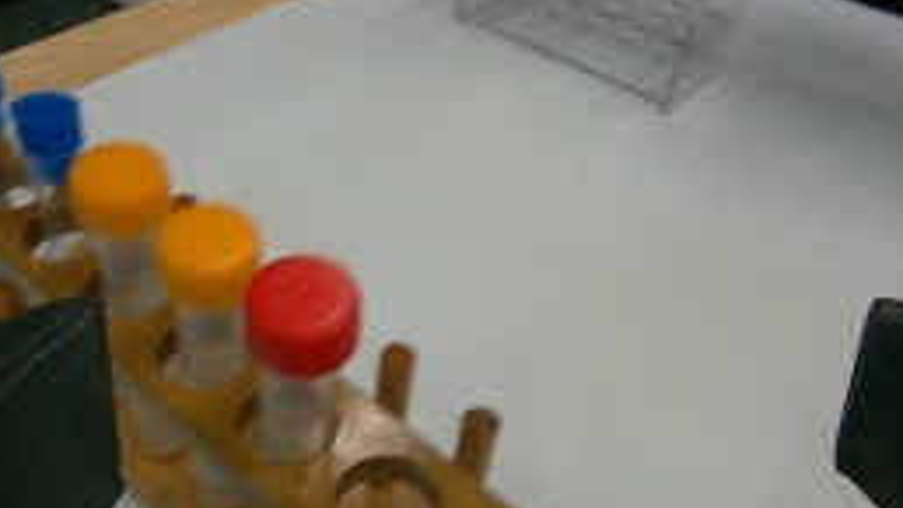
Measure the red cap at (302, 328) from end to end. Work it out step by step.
Actual size ≈ 2.2 cm
Edge pixels: (302, 257), (302, 376)
Size in the image = 376 - 257 = 119 px
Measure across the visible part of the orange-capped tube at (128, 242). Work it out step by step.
Actual size ≈ 4.2 cm
Edge pixels: (112, 143), (140, 313)
Size in the image = √((140 - 112)² + (313 - 143)²) = 172 px
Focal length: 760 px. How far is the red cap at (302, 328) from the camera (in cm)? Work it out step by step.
Distance = focal length · actual size / size in the image = 760 · 2.2 / 119 = 14.1 cm
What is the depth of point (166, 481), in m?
0.235
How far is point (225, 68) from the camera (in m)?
0.436
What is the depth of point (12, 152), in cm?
21.5
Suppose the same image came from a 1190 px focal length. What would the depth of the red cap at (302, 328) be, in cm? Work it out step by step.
Distance = focal length · actual size / size in the image = 1190 · 2.2 / 119 = 22.0 cm
